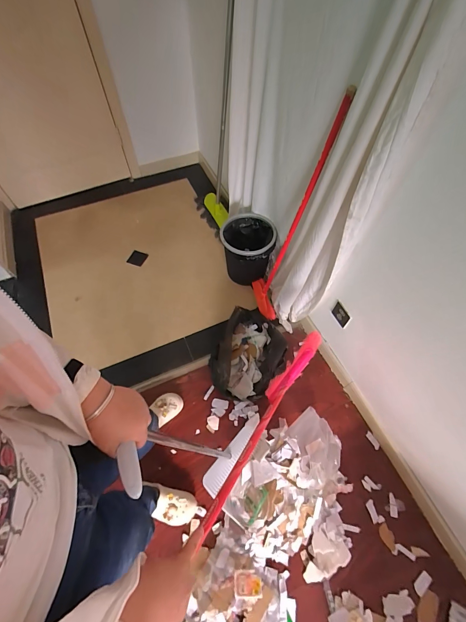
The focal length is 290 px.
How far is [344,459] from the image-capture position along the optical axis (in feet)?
3.767

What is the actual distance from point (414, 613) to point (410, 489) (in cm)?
34.5

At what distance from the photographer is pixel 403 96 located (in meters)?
0.538

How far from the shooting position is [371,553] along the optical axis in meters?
0.989

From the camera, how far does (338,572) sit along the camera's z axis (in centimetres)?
97.7

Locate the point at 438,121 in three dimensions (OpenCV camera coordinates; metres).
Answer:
(0.397, -0.365, 0.559)

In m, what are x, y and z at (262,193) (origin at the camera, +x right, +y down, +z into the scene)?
(0.140, -0.561, 1.380)

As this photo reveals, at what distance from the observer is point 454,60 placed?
0.471m

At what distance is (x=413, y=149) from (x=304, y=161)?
0.475 metres

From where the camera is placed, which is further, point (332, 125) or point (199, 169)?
point (199, 169)

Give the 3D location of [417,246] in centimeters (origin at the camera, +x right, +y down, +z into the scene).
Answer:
(52.8, -18.6, 82.7)

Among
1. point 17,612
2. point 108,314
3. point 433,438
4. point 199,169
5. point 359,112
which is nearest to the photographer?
point 17,612

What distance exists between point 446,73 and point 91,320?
1.660 metres

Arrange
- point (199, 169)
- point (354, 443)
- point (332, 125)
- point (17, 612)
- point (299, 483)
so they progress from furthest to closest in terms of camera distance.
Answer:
point (199, 169)
point (354, 443)
point (299, 483)
point (332, 125)
point (17, 612)

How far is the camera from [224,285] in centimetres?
163.1

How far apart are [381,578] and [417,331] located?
83.3cm

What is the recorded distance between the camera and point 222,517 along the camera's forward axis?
1.055 metres

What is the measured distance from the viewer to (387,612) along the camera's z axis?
92.3 cm

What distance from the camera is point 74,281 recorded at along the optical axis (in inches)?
66.09

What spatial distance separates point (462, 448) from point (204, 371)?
99.5cm

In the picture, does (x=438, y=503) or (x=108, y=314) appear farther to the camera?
(x=108, y=314)

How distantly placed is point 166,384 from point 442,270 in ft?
3.787
